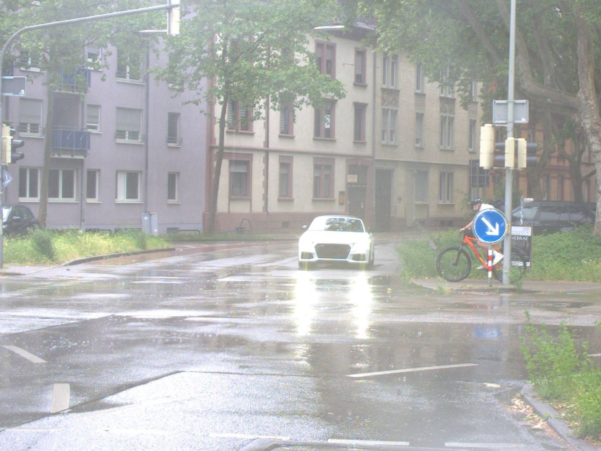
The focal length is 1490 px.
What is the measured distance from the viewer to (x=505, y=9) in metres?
41.4

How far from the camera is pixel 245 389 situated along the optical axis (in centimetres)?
1139

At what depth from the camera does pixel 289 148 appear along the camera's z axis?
7827cm

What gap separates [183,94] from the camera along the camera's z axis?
7044 centimetres

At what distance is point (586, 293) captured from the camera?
27299 mm

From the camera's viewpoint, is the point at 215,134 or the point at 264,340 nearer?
the point at 264,340

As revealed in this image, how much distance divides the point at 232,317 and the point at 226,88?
55937 millimetres

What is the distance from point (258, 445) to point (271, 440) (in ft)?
0.30

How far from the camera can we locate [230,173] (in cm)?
6766

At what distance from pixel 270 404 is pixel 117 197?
185 ft

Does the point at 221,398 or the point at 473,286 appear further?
the point at 473,286

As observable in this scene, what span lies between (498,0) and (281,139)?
35.3m

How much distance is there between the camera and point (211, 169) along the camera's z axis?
72451 mm

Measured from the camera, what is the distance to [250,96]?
6457cm

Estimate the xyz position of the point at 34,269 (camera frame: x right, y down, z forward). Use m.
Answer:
(-5.37, 0.88, 30.12)

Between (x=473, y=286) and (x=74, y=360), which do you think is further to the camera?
(x=74, y=360)

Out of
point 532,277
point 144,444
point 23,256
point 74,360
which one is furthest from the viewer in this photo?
point 23,256

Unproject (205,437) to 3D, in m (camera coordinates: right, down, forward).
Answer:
(-0.59, 1.31, 9.24)

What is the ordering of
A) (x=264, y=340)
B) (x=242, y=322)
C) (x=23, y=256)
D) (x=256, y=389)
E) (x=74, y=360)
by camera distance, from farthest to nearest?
(x=23, y=256)
(x=74, y=360)
(x=242, y=322)
(x=264, y=340)
(x=256, y=389)

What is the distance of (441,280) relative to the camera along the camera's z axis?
91.2 ft

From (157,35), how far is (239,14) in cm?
536

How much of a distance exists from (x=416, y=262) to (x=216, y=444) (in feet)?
78.7

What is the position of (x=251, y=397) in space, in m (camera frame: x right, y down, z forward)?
(-0.36, 1.26, 10.99)
